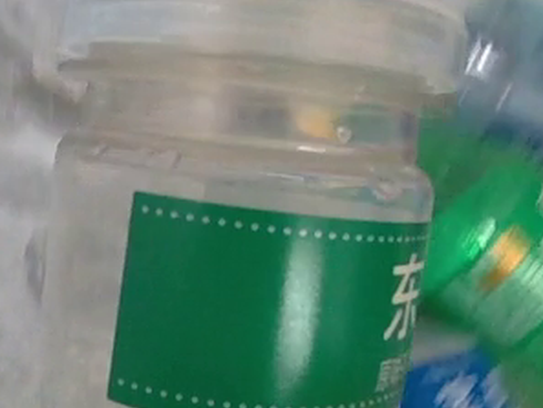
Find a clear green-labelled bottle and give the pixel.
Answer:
(262, 313)

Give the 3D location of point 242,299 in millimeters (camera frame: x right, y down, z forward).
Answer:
(-3, 9, 68)

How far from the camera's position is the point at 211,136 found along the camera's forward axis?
0.07 metres

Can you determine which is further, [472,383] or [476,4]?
[476,4]

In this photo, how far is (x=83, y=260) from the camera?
0.243 ft

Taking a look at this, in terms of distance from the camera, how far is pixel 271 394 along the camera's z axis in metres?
0.07

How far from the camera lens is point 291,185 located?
7.1cm

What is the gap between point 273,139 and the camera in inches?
2.92

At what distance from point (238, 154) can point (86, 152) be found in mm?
17

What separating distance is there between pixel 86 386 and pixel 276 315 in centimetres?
2.2

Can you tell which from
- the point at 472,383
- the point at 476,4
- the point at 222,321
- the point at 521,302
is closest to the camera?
the point at 222,321

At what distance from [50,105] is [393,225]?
0.609ft

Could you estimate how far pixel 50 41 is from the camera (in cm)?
24.4

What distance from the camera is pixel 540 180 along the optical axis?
225 millimetres

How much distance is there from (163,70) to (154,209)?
0.01 meters

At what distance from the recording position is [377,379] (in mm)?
76

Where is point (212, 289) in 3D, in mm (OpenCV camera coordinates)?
(-6, 8, 68)

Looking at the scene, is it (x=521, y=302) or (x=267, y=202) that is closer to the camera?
(x=267, y=202)
